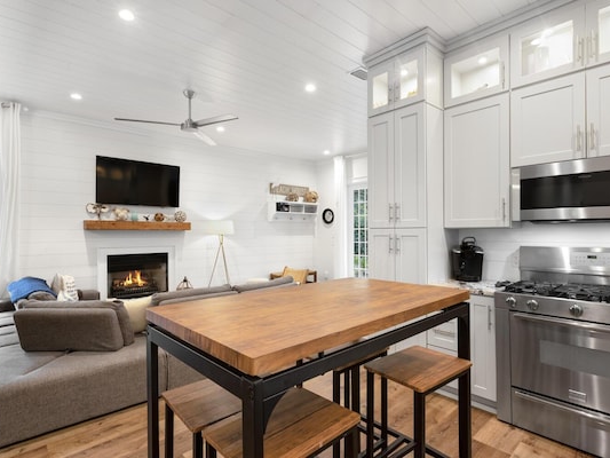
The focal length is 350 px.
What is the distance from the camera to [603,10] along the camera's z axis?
224 cm

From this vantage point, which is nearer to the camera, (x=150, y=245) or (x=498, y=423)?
(x=498, y=423)

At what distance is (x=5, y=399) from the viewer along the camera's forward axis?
2.22 meters

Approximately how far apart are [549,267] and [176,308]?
2.63 metres

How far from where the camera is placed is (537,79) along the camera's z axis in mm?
2498

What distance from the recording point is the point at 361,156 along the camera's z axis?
685cm

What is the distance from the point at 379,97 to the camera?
3.24 meters

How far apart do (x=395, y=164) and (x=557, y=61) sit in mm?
1355

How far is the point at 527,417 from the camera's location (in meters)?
2.27

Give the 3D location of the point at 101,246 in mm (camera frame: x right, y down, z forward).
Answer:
(-2898, 252, 5095)

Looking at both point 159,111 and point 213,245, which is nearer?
point 159,111

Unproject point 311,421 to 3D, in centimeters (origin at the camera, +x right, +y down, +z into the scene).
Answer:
(2, 62, 114)

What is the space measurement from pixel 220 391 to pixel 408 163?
7.50 feet

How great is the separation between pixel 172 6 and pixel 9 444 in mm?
3051

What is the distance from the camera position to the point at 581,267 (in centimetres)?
246

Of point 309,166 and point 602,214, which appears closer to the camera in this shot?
point 602,214

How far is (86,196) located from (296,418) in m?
5.04

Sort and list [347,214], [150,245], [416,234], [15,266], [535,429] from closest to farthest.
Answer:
1. [535,429]
2. [416,234]
3. [15,266]
4. [150,245]
5. [347,214]

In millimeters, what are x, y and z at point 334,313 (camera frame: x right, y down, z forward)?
(106, 298, 1250)

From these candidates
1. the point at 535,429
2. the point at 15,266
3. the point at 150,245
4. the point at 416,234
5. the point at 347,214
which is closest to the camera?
the point at 535,429

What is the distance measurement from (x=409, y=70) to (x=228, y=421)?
2.97 m

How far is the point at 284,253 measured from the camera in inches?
285

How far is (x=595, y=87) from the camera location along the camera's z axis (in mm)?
2255
